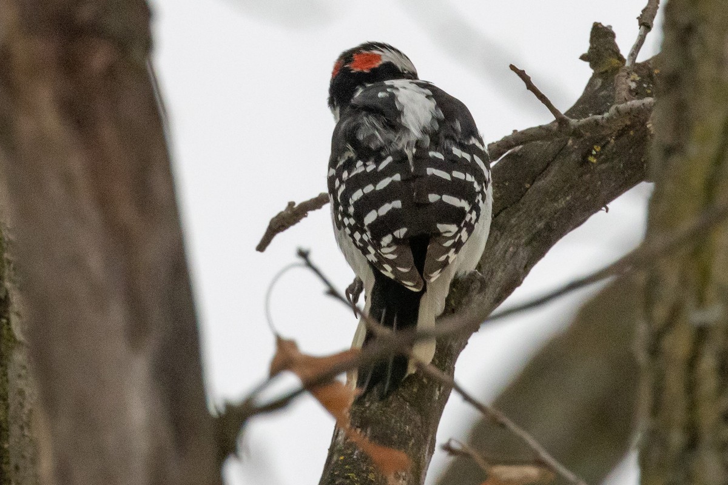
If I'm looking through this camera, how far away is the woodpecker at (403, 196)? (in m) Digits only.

0.655

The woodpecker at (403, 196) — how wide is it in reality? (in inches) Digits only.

3.1

